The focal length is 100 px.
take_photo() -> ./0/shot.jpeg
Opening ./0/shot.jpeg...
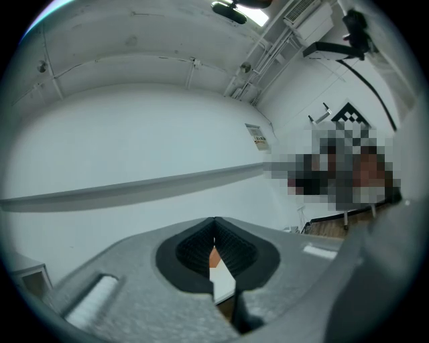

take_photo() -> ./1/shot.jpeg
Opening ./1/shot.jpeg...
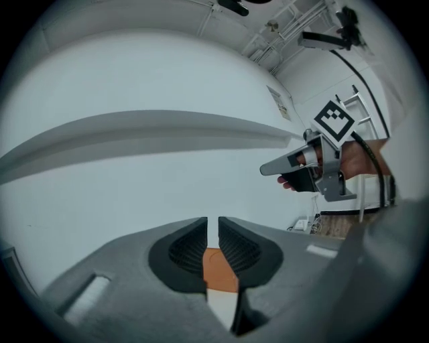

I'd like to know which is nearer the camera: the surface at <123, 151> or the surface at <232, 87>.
Of the surface at <123, 151> and the surface at <232, 87>, the one in front from the camera's view is the surface at <123, 151>.
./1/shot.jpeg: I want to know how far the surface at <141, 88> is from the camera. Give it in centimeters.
Along the camera's viewing axis, the surface at <141, 88> is 36.6 cm out.
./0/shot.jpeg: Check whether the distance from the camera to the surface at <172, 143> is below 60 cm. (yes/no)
No
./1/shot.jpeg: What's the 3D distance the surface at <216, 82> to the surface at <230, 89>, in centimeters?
The surface at <230, 89> lies at a distance from the surface at <216, 82> of about 11.8 cm.
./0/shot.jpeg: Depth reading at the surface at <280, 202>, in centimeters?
Looking through the camera, the surface at <280, 202> is about 147.3 cm away.
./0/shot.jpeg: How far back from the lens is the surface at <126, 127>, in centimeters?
The range from the camera to the surface at <126, 127> is 78.8 cm.
